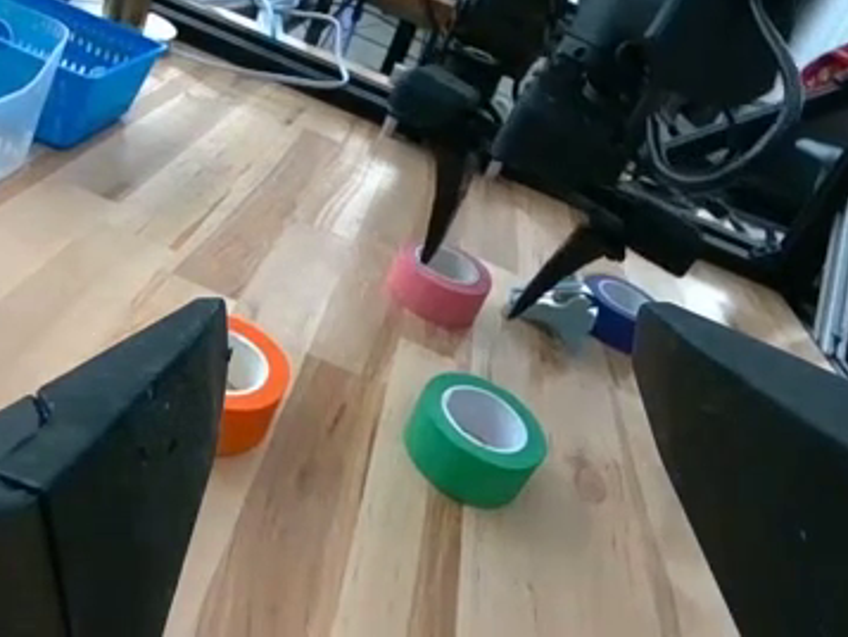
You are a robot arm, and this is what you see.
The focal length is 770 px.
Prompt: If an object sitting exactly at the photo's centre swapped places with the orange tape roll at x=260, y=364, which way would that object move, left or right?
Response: Left.

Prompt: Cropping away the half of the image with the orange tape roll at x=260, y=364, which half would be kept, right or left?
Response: Right.

